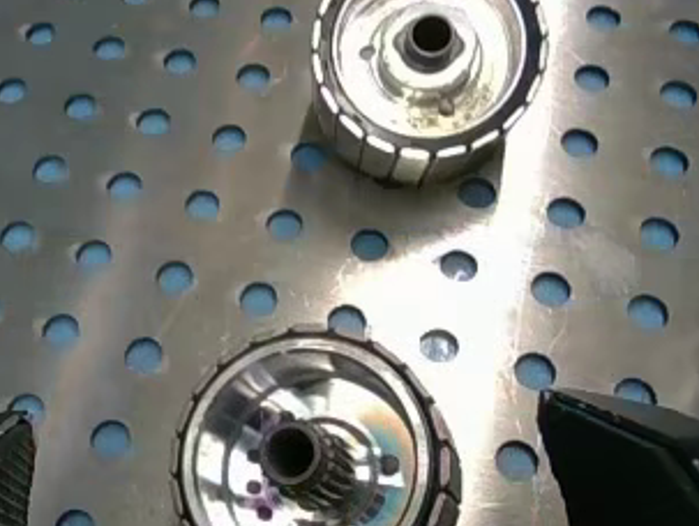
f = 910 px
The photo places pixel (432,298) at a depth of fifteen centimetres.
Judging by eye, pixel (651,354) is fifteen centimetres from the camera.
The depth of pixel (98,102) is seventeen centimetres.
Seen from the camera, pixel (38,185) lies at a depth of sixteen centimetres.
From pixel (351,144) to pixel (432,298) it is three centimetres.
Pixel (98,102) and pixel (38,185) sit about two centimetres from each other.
